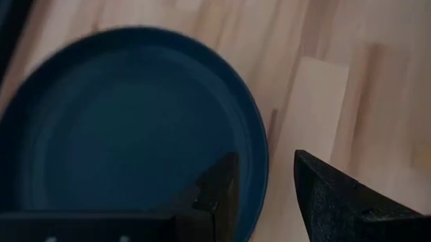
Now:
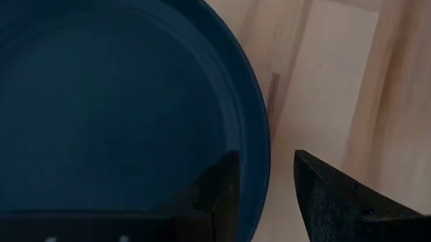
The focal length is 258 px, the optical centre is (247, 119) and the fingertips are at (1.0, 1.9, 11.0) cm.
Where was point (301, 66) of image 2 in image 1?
[293, 102]
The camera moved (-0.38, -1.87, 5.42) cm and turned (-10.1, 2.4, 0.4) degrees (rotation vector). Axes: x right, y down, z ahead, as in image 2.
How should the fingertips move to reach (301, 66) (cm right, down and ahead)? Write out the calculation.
In image 1: (293, 102)
Lens distortion: small
Without the rotation = (293, 102) rotated by (10.1, -2.4, -0.4) degrees = (283, 55)
Disparity in x = 283 − 301 = -18 px
Pixels from centre = 283 − 247 = 36 px
Depth = (focal length × move right − pixels from centre × move ahead) / disparity = (258 × (-0.38) − 36 × 5.42) / (-18) = (-98.04 − 195.12) / (-18) = -293.16 / (-18) = 16.3 cm
Right of the camera = (x − centre x) × depth / focal length = (301 − 247) × 16.3 / 258 = 3.4 cm
Down from the camera = (y − centre y) × depth / focal length = (66 − 119) × 16.3 / 258 = -3.3 cm
From the fingertips = (right, down, depth) − fingertips = (3.4, -3.3, 16.3) − (1.0, 1.9, 11.0) = (2.4, -5.2, 5.3) cm
Between the fingers? no
